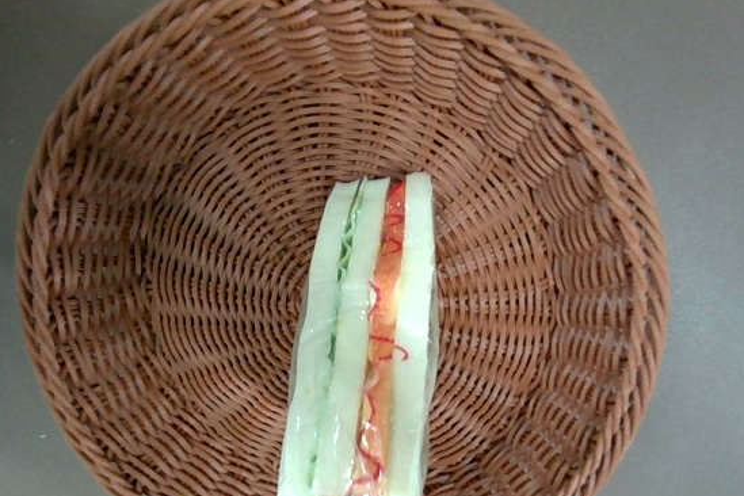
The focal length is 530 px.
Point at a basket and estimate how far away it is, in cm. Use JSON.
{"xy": [144, 267], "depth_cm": 27.9}
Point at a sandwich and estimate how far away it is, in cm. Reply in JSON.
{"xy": [361, 369], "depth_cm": 19.3}
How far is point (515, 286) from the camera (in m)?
0.264
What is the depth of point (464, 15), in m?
0.201
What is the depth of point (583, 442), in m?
0.244
